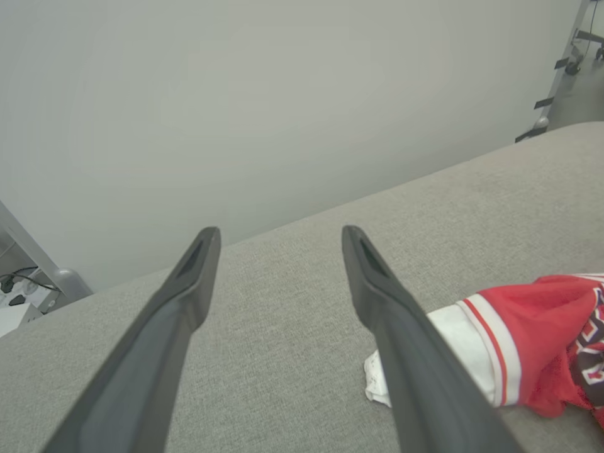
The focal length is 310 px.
How far is the surface at column 184, row 17 from the surface at column 499, row 390? No need to be exact. Don't use digits.
Fifty-three centimetres
Are the camera and the surface at column 267, row 123 separated by more than 30 centimetres? Return a boolean.
True
I'm trying to tell which is farther from the camera, the surface at column 184, row 17 or the surface at column 499, row 390.
The surface at column 184, row 17
